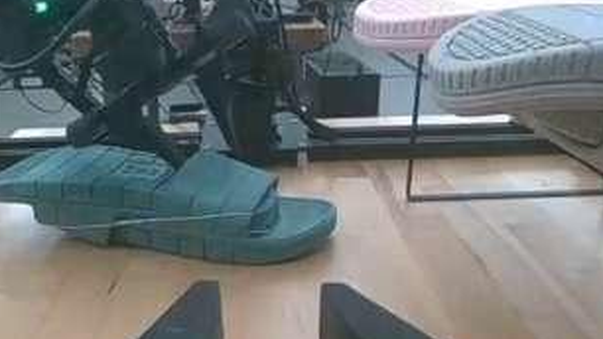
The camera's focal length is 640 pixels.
lens-to-point at (x=535, y=20) distance: 10 inches
true distance the point at (x=483, y=318) to the point at (x=454, y=298): 1 inch
the point at (x=217, y=239) camera depth: 20 inches
deeper of the point at (x=503, y=162) and the point at (x=450, y=324): the point at (x=503, y=162)
the point at (x=454, y=298) camera distance: 19 inches
the point at (x=450, y=324)–the point at (x=217, y=239) distance: 7 inches
viewer distance to the point at (x=207, y=215): 20 inches
